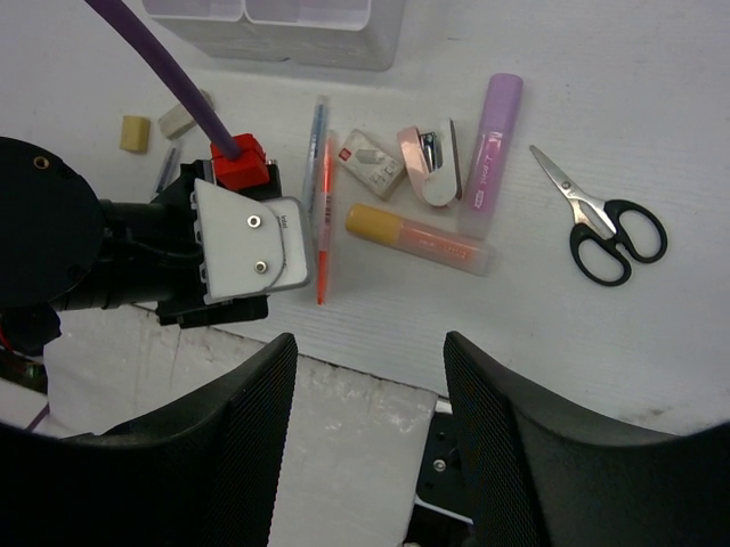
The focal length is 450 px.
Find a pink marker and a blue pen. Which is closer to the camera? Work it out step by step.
Pink marker: pixel (505, 86), depth ≈ 31.5 cm
Blue pen: pixel (321, 111), depth ≈ 37.2 cm
Compare the depths: 31.5 < 37.2
Closer: pink marker
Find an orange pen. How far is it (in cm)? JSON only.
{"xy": [327, 165], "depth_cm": 36.9}
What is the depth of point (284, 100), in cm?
38.4
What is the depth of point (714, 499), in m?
0.036
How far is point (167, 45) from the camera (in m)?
0.419
